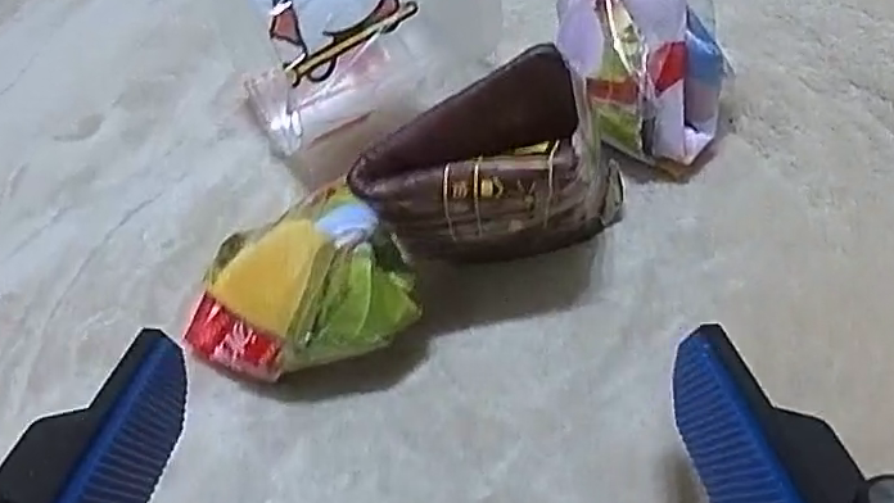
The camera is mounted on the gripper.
### If a divider were set up midway between the brown wrapper @ (x=499, y=177) and the pale lilac wrapper @ (x=646, y=62), which compartment would the brown wrapper @ (x=499, y=177) end up in, from the camera's view: right or left?
left

### For someone opposite the camera, to bring the pale lilac wrapper @ (x=646, y=62) closer to the brown wrapper @ (x=499, y=177), should I say move it to your left or right?
right

